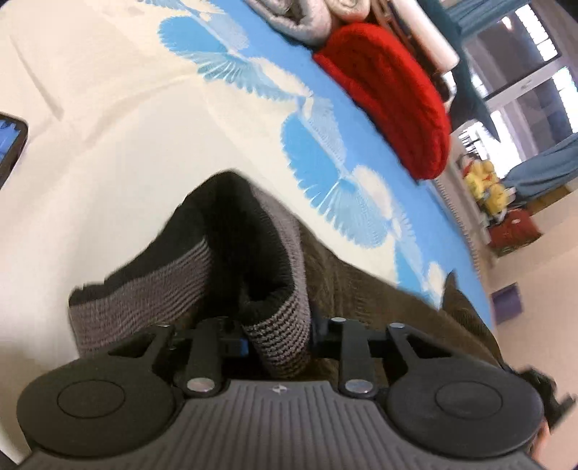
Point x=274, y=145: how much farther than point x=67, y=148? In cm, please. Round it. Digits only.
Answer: 19
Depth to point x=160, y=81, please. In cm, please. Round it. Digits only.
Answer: 24
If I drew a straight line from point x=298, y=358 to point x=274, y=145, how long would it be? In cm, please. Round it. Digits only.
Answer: 29
